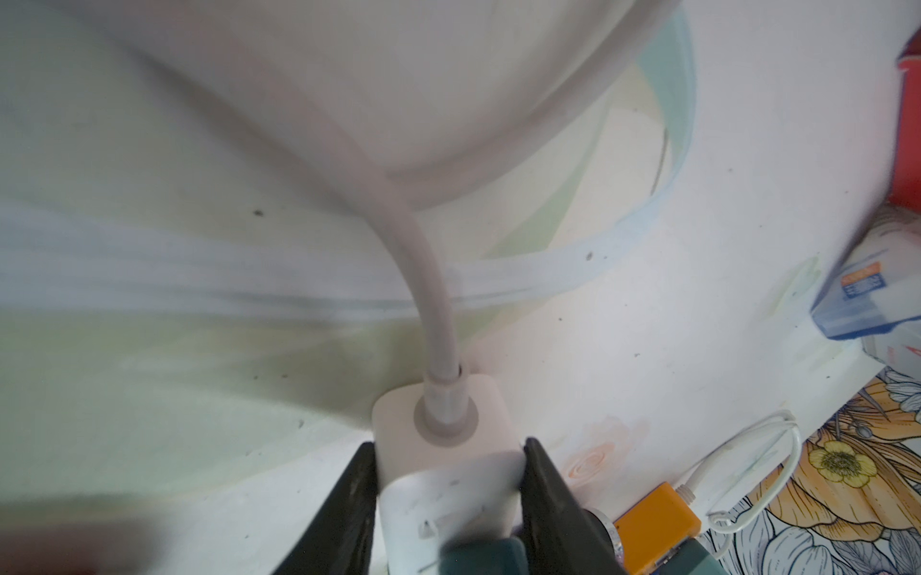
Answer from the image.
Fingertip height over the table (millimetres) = 18
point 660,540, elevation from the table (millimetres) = 25
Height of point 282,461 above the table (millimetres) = 0
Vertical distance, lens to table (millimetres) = 69
